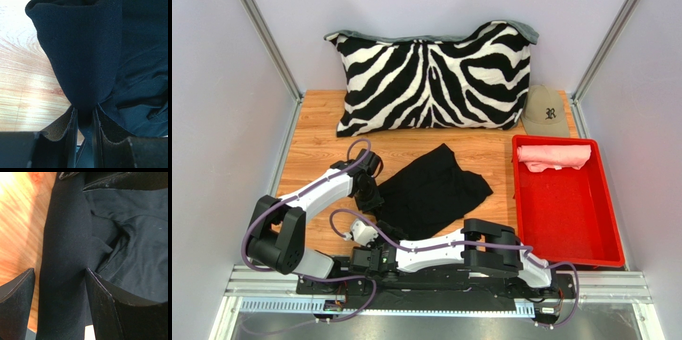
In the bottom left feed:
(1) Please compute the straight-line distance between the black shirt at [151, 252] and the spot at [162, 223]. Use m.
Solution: About 0.053 metres apart.
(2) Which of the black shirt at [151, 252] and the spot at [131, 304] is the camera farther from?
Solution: The black shirt at [151, 252] is further away.
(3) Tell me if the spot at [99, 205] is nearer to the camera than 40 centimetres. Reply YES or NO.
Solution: YES.
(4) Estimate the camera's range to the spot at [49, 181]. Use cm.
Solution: Close to 14.8 centimetres.
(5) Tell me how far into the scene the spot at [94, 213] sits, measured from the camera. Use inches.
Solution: The depth is 7.3 inches.
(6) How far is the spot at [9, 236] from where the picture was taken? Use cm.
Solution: Around 12.8 centimetres.
